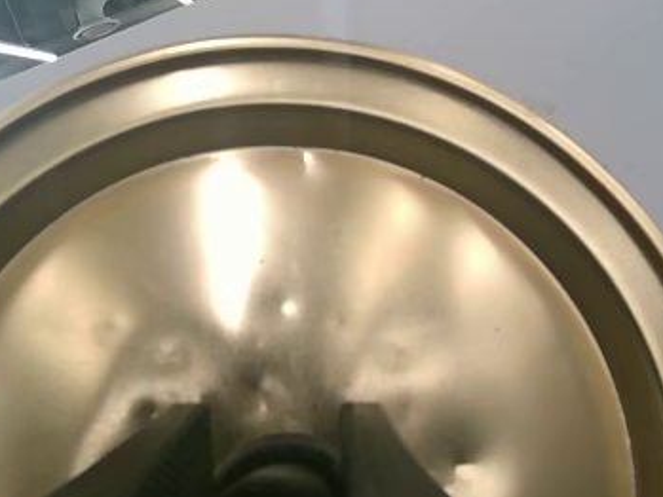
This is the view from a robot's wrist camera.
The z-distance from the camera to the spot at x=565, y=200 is 0.149 m.
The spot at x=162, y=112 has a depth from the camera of 0.154 m.
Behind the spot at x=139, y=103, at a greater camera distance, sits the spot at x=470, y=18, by 0.197 m.
